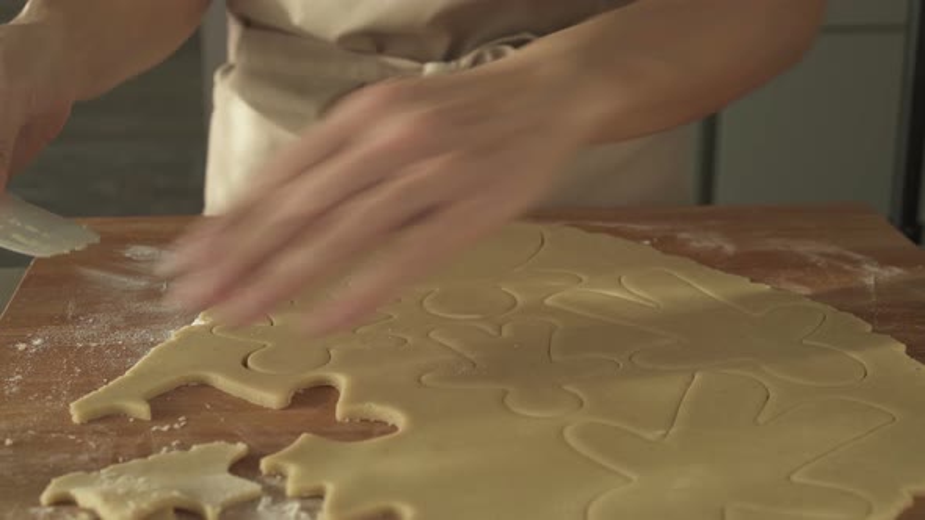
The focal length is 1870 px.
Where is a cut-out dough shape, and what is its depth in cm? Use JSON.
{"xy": [717, 329], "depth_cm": 69.6}
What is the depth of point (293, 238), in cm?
57.2
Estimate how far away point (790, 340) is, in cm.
68.7
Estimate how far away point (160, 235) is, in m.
0.820
